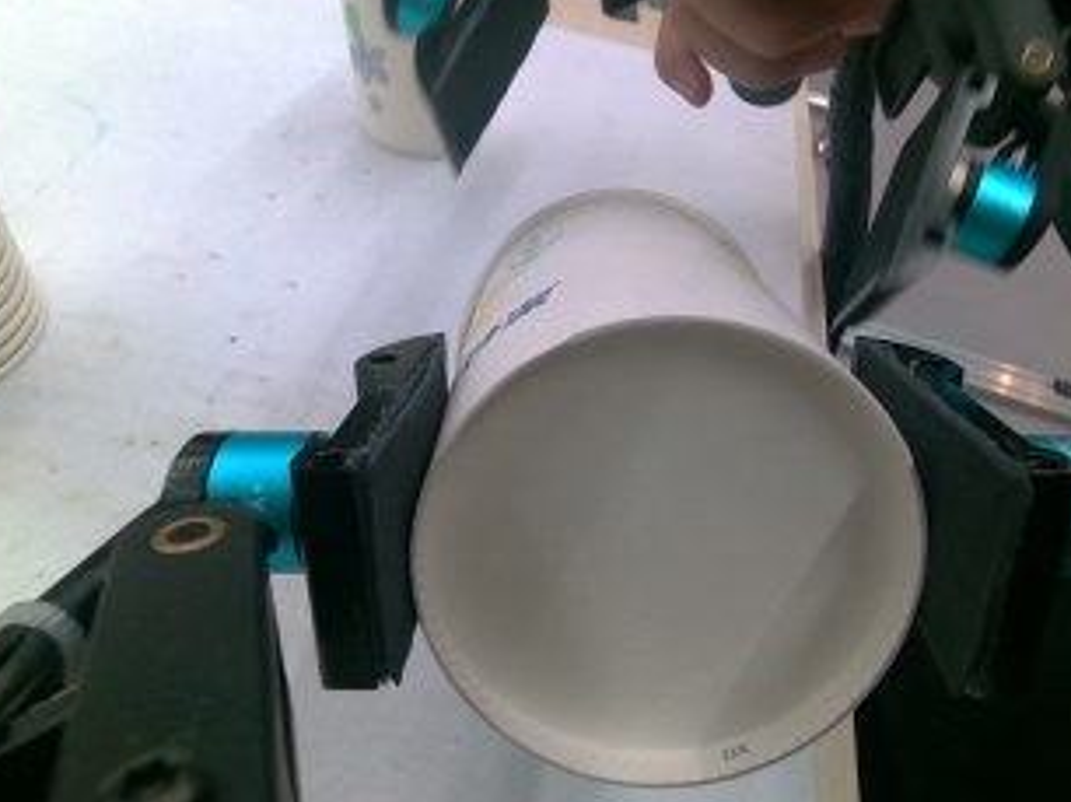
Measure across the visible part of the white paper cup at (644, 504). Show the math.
True span ≈ 4.9 cm
Edges: (452, 676), (820, 347)
Span in the image = √((820 − 452)² + (676 − 347)²) = 494 px
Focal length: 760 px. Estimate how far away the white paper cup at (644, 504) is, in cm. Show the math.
Depth = focal length × true span / span in the image = 760 × 4.9 / 494 = 7.5 cm
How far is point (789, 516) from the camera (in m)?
0.07
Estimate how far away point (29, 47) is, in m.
0.35
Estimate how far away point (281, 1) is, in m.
0.42
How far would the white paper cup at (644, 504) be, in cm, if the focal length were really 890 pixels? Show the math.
Depth = focal length × true span / span in the image = 890 × 4.9 / 494 = 8.8 cm
